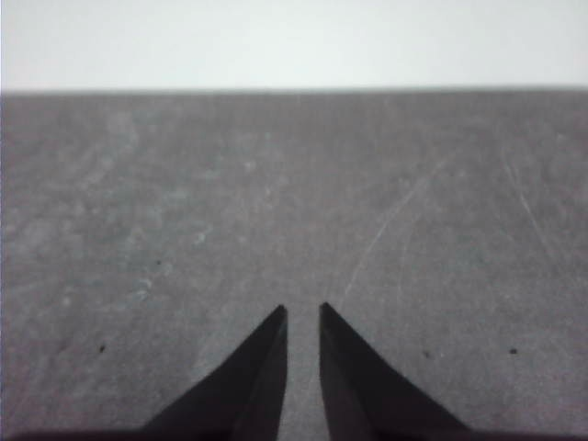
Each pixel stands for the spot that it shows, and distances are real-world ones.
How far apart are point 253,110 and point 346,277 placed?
0.369m

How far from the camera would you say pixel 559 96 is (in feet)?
2.131

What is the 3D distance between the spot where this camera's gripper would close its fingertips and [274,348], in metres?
0.030

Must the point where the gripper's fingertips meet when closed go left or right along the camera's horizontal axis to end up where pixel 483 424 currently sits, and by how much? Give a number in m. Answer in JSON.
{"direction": "right", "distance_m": 0.093}

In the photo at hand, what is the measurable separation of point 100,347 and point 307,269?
0.146 m

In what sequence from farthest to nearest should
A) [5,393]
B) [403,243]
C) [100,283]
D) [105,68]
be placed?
[105,68]
[403,243]
[100,283]
[5,393]

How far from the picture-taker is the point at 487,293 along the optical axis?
0.294m

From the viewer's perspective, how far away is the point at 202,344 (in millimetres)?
257

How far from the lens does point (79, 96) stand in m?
0.647

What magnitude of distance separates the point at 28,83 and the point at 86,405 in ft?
2.058

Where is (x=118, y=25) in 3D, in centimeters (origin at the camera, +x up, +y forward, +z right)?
(28.5, 61.2, -26.9)

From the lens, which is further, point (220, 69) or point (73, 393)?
point (220, 69)

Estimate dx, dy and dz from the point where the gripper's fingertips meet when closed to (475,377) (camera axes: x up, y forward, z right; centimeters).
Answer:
(-6.1, 11.5, 9.9)

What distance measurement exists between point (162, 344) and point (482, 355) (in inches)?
7.68

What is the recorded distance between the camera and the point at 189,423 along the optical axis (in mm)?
68

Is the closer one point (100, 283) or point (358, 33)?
point (100, 283)

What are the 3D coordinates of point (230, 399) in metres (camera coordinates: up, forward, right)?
(-0.032, 0.074, -0.013)

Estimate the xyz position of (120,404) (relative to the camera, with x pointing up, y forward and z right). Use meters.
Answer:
(-0.100, 0.223, -0.097)

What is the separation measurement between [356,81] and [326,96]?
0.182 feet

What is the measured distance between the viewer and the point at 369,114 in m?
0.585

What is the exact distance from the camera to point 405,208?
0.386m

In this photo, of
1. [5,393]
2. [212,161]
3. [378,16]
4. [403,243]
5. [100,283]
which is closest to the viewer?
[5,393]

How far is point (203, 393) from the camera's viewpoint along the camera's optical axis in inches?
3.00

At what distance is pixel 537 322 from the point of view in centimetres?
27.2

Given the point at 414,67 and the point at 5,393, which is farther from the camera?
the point at 414,67

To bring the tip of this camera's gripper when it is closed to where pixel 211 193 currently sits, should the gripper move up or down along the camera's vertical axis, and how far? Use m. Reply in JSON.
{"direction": "up", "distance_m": 0.055}

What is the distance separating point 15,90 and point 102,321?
0.581m
